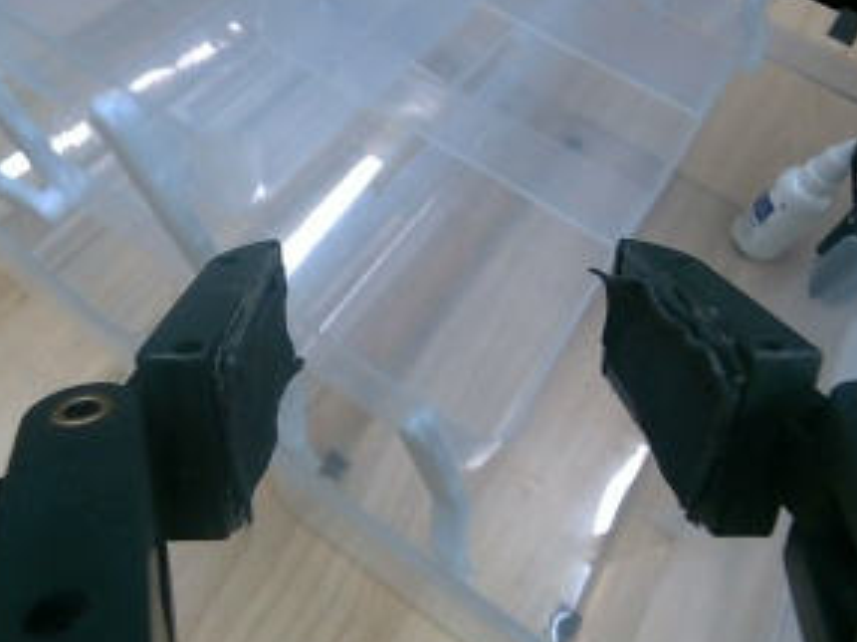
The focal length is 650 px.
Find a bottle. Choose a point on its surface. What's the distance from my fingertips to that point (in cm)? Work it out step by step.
Where the fingertips would meet: pixel (461, 310), depth ≈ 11.2 cm
Bottle: pixel (786, 207), depth ≈ 34.6 cm
Forward = object depth - fingertip depth = 34.6 - 11.2 = 23.4 cm
Right of the fingertips ≈ 19.6 cm
Down from the fingertips ≈ -5.1 cm
Distance = √(forward² + right² + down²) = √(23.4² + 19.6² + (-5.1)²) = 30.9 cm
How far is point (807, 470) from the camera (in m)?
0.071
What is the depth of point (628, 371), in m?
0.098
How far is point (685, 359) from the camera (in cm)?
8.3
